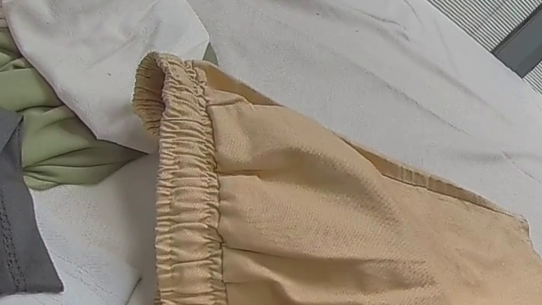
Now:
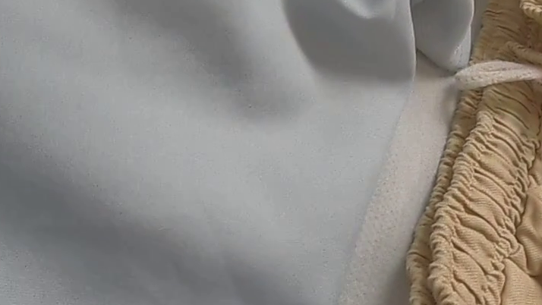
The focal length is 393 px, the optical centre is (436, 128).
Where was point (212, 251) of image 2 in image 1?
out of view
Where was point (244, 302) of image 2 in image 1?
out of view
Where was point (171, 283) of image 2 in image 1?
out of view
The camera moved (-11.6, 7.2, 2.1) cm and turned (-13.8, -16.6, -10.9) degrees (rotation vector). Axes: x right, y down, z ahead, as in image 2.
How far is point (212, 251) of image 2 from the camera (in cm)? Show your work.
In image 1: out of view, so can't triangulate
Estimated depth ≈ 6.3 cm
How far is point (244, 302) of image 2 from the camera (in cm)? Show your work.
In image 1: out of view, so can't triangulate
Estimated depth ≈ 6.7 cm
